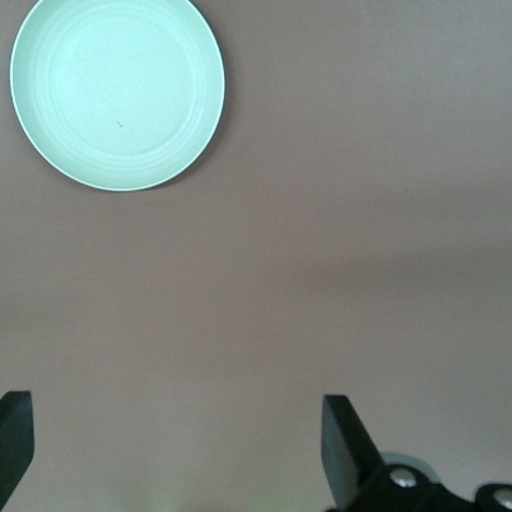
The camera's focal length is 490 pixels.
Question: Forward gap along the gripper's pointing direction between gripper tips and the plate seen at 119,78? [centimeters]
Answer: 39.7 centimeters

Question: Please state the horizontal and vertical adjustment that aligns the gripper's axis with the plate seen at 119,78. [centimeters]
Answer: Left 9.0 centimeters / up 17.6 centimeters

